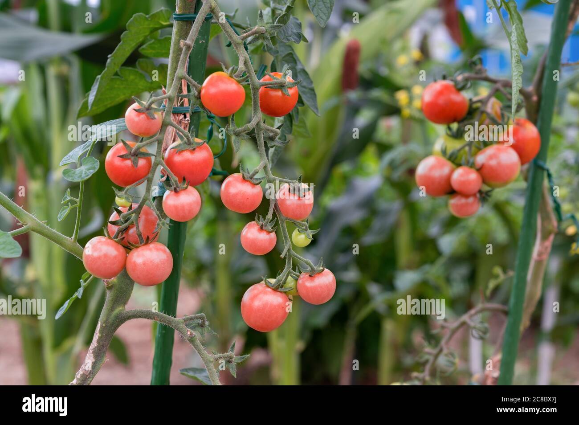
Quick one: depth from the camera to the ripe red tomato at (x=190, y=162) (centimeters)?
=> approximately 48.4 cm
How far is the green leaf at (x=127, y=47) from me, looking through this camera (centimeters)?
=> approximately 57.4 cm
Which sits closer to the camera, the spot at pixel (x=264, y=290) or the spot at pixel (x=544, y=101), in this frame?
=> the spot at pixel (x=264, y=290)
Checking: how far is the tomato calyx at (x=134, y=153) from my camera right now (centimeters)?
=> approximately 47.3 cm
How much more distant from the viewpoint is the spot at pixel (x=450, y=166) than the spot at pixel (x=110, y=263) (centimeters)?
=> approximately 25.0 cm
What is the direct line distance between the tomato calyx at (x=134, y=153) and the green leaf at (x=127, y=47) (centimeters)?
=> approximately 13.4 cm
